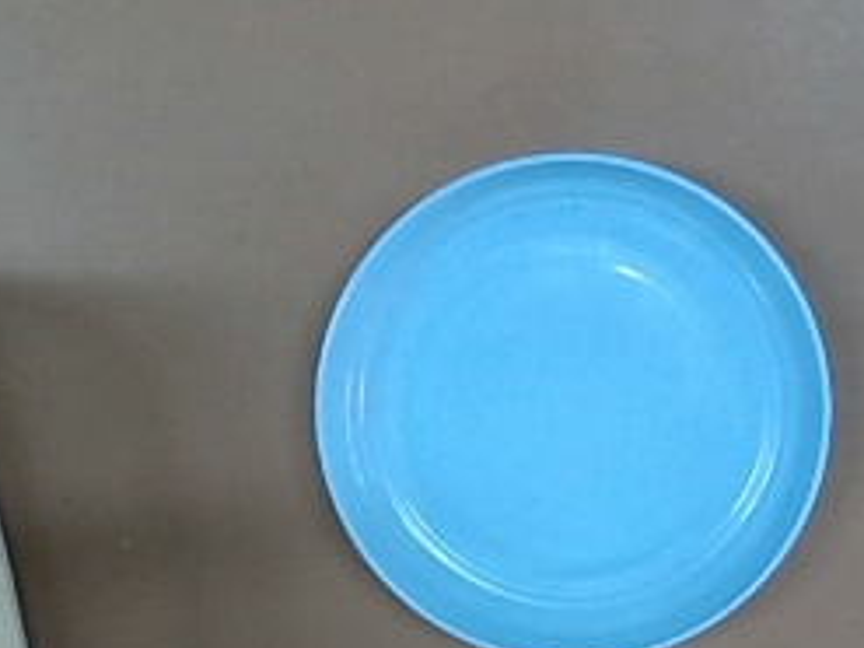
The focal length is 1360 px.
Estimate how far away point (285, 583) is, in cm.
56.7
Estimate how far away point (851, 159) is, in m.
0.523
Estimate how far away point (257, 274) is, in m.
0.544
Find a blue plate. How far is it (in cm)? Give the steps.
Pixel: (568, 366)
Edges: (316, 408), (830, 408)
Span in pixels = 830 − 316 = 514 px
Real span ≈ 19.9 cm
Depth = focal length × real span ÷ span in pixels = 1360 × 19.9 ÷ 514 = 52.7 cm
